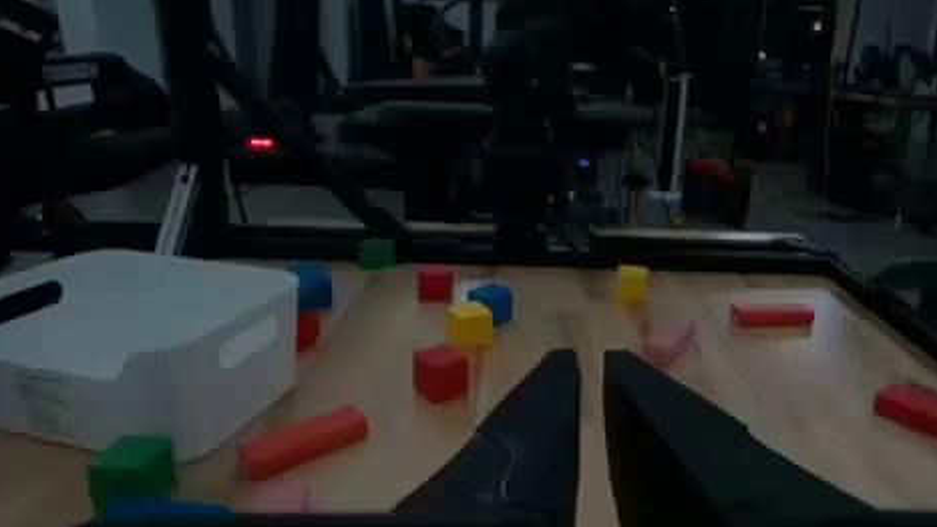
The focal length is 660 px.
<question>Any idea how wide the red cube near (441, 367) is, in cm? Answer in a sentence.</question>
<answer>The physical width of the red cube near (441, 367) comes out to 3.9 cm.</answer>
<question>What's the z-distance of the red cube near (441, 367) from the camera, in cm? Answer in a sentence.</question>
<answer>The red cube near (441, 367) is at a depth of 46.2 cm.</answer>
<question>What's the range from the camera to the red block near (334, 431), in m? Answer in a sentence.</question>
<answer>Relative to the camera, the red block near (334, 431) sits at a depth of 0.410 m.</answer>
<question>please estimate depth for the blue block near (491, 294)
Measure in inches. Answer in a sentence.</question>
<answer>The camera sees the blue block near (491, 294) at a depth of 23.6 in.</answer>
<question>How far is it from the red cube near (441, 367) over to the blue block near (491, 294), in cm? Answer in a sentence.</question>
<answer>distance from the red cube near (441, 367) to the blue block near (491, 294) is roughly 14.8 cm</answer>
